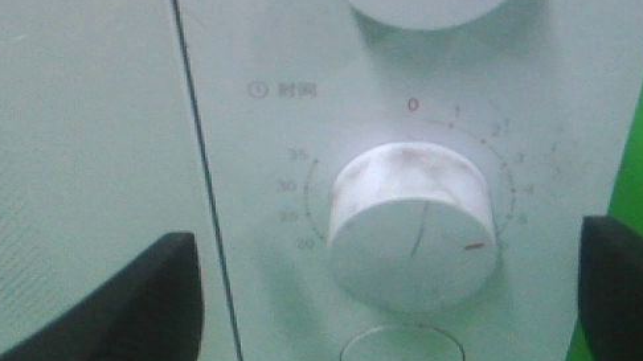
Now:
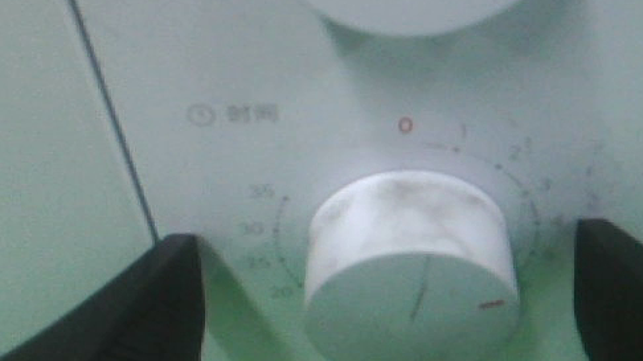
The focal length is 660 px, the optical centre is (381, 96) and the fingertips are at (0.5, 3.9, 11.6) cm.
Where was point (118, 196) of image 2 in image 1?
[186, 155]
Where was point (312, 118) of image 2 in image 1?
[342, 95]
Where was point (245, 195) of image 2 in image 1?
[284, 156]
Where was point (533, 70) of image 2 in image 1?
[510, 65]
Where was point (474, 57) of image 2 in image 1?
[466, 53]
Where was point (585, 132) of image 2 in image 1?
[550, 117]
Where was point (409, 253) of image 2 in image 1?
[413, 199]
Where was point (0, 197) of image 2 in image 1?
[95, 155]
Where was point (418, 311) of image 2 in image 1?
[417, 249]
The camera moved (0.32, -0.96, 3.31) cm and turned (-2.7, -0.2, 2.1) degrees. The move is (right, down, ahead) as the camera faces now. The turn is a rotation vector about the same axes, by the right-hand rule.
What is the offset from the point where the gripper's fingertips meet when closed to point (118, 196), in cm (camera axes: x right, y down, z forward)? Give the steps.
Same point in image 1: (186, 155)
Lens distortion: small
Without the rotation = (186, 155) rotated by (2.7, 0.2, -2.1) degrees = (191, 131)
Disparity in x = 191 - 118 = 73 px
Pixels from centre = 191 - 381 = -190 px
Depth = (focal length * move right - pixels from centre * move ahead) / disparity = (660 * 0.32 - (-190) * 3.31) / 73 = (211.2 - (-628.9)) / 73 = 840.1 / 73 = 11.5 cm
Right of the camera = (x - centre x) * depth / focal length = (118 - 381) * 11.5 / 660 = -4.6 cm
Down from the camera = (y - centre y) * depth / focal length = (196 - 96) * 11.5 / 660 = 1.7 cm
From the fingertips = (right, down, depth) - fingertips = (-4.6, 1.7, 11.5) - (0.5, 3.9, 11.6) = (-5.1, -2.2, -0.1) cm
Between the fingers? no
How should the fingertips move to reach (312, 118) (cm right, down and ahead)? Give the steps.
Same point in image 1: (342, 95)
Lens distortion: small
Without the rotation = (342, 95) rotated by (2.7, 0.2, -2.1) degrees = (344, 65)
Disparity in y = 65 - 118 = -53 px
Pixels from centre = 65 - 96 = -31 px
Depth = (focal length * move down - pixels from centre * move ahead) / disparity = (660 * (-0.96) - (-31) * 3.31) / (-53) = (-633.6 - (-102.61)) / (-53) = -530.99 / (-53) = 10.0 cm
Right of the camera = (x - centre x) * depth / focal length = (312 - 381) * 10.0 / 660 = -1.0 cm
Down from the camera = (y - centre y) * depth / focal length = (118 - 96) * 10.0 / 660 = 0.3 cm
From the fingertips = (right, down, depth) - fingertips = (-1.0, 0.3, 10.0) - (0.5, 3.9, 11.6) = (-1.5, -3.6, -1.6) cm
Between the fingers? no
